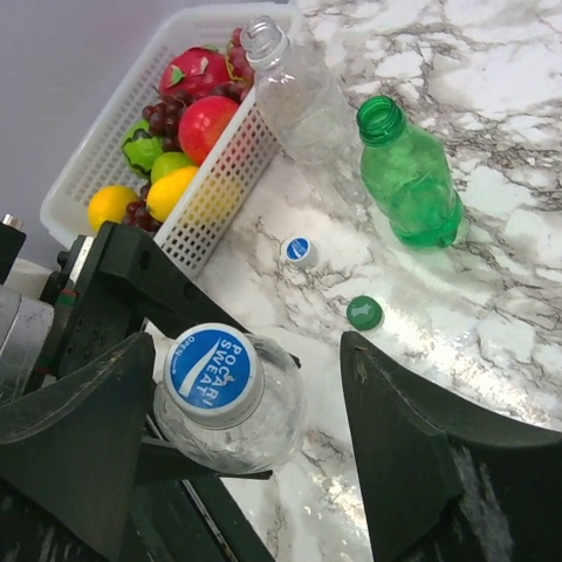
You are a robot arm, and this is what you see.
### Suppose a robot must pull the green bottle near (403,163), not push it, so it ends up further off-centre in the image. Which side of the green bottle near (403,163) should the gripper hold, right or left?
right

### Imagine looking back at the camera from the far side of the scene. Would the blue-and-white cap near (212,371) be on your left or right compared to the green cap near (363,310)?
right

### If this photo were rotated a full 360 degrees, would the blue-and-white cap near (212,371) end up to the right or left of the green cap near (363,310)?
left

### Is it correct to say that the blue-and-white cap near (212,371) sits nearer to the camera than the green bottle near (403,163)?
yes

### If the camera wanted to lean toward the green bottle near (403,163), which way would it lean, right or left?
right

